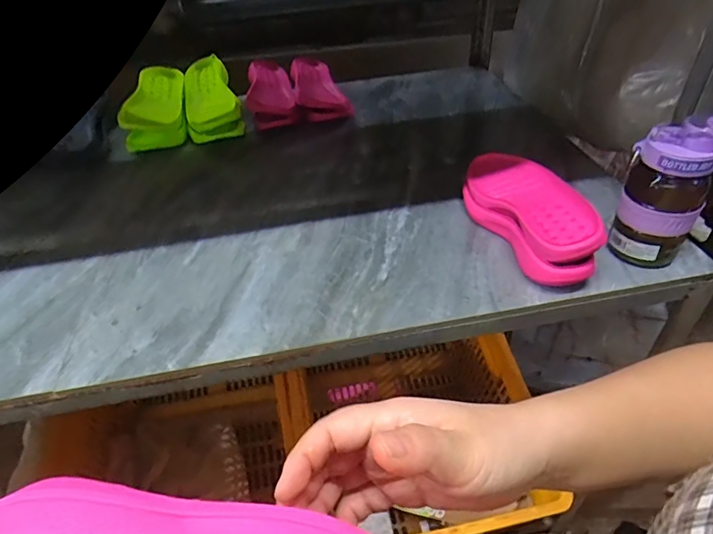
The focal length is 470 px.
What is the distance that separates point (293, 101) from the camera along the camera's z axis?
982 mm

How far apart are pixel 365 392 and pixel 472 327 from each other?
32.67 inches

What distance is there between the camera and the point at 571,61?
0.802 m

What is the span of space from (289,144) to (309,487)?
0.766 meters

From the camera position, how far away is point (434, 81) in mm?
1128

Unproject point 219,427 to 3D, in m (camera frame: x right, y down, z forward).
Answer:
(-0.355, 0.414, 1.225)

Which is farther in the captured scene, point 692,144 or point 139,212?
point 139,212

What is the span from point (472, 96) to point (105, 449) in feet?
3.824

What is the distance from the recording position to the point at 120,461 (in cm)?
109.2

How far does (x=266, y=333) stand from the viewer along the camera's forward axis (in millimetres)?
555

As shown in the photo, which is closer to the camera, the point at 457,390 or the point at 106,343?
the point at 106,343

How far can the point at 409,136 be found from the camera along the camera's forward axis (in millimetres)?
951

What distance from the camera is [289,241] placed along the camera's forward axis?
696 millimetres

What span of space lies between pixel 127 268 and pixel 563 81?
0.799 metres

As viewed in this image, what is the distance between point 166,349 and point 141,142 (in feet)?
1.767

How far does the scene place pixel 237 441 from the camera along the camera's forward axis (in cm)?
123.4

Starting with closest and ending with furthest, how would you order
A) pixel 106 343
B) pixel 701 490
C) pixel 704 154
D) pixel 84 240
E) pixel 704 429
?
1. pixel 701 490
2. pixel 704 429
3. pixel 704 154
4. pixel 106 343
5. pixel 84 240

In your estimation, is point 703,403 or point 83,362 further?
point 83,362

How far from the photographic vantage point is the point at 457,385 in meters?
1.184

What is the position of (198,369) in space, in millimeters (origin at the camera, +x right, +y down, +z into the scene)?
(-179, 116, 536)

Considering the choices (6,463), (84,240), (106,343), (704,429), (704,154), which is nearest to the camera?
(704,429)

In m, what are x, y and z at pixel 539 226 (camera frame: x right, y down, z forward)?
(0.225, -0.050, 0.585)

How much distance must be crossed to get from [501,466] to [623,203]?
1.544 feet
